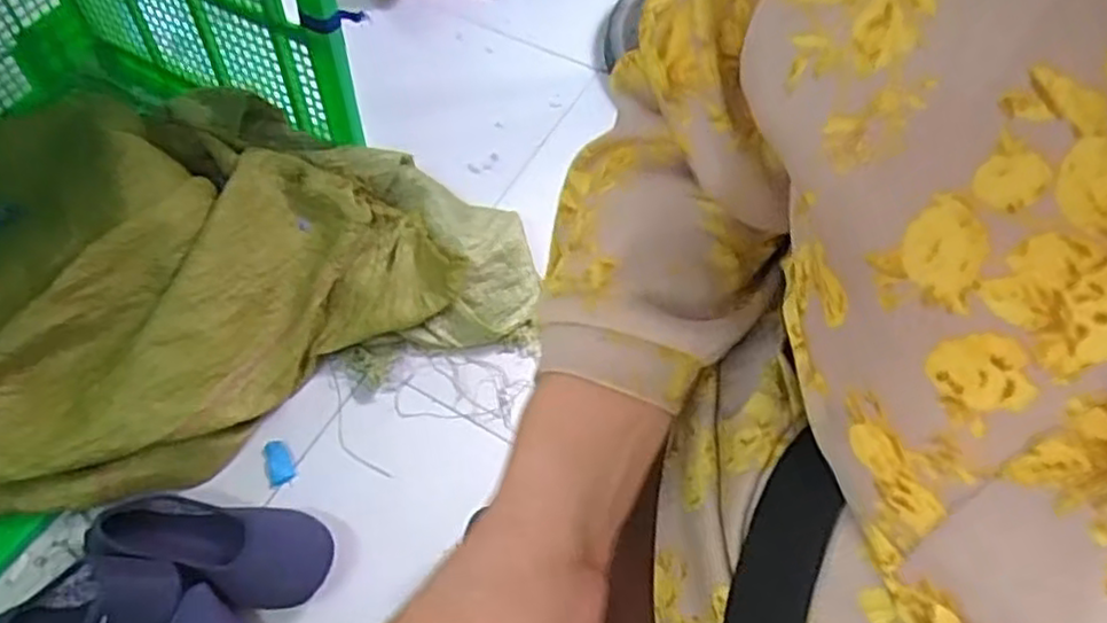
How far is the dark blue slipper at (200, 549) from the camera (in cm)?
79.8
